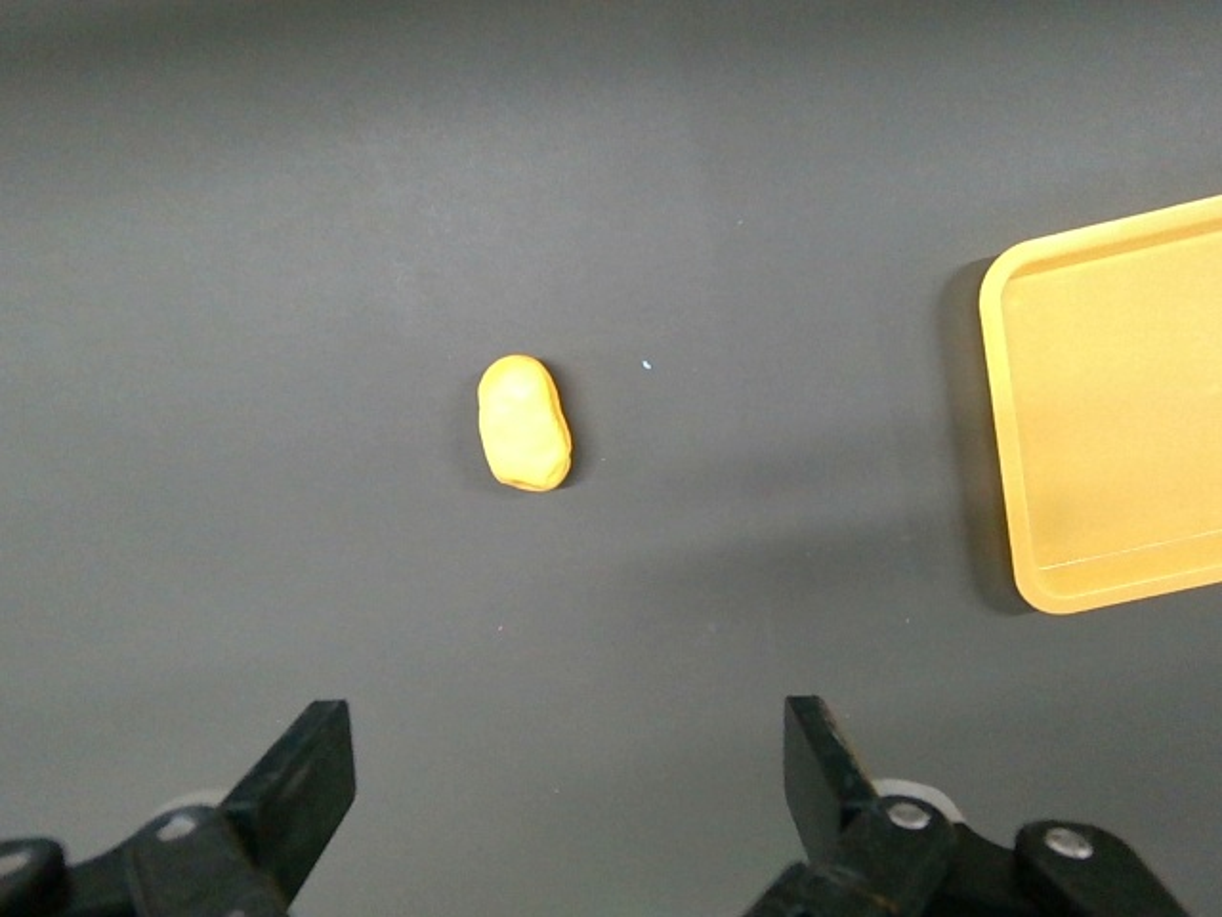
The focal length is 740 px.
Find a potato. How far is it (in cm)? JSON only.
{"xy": [526, 423], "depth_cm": 47.9}
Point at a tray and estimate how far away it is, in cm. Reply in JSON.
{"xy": [1117, 411], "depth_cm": 51.9}
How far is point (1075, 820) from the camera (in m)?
0.59
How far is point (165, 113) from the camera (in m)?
0.49
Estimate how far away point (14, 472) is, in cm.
53.6
